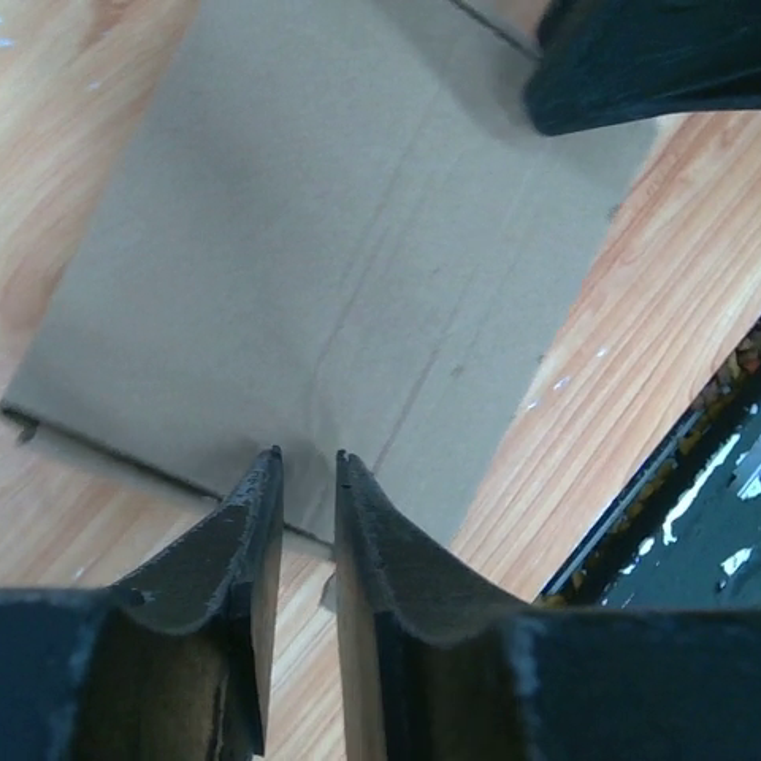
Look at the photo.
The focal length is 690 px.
Q1. How far apart are the jaw tips and the cardboard near (324, 276)? Round it.
A1. roughly 5 cm

